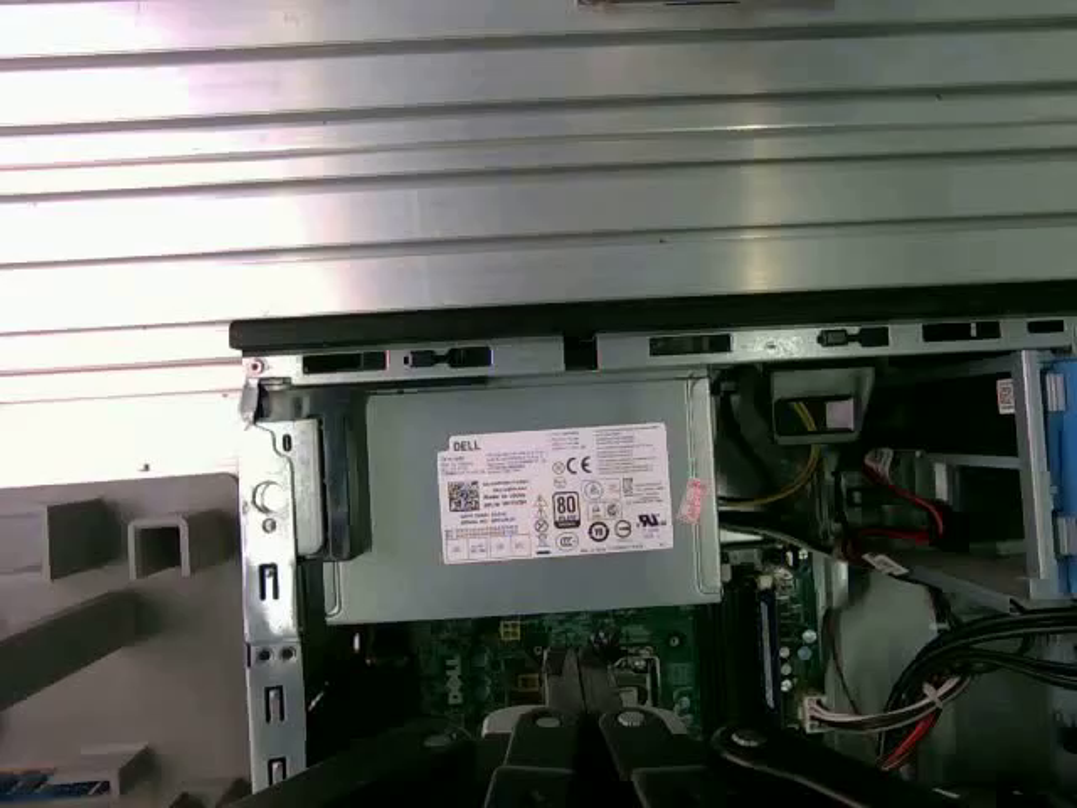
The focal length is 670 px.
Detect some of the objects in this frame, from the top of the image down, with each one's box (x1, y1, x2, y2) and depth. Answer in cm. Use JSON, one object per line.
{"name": "green circuit board", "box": [764, 550, 825, 727], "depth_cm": 35.8}
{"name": "green circuit board", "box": [411, 608, 700, 732], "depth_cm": 36.1}
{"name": "black cable bundle", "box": [878, 608, 1077, 761], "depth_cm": 31.0}

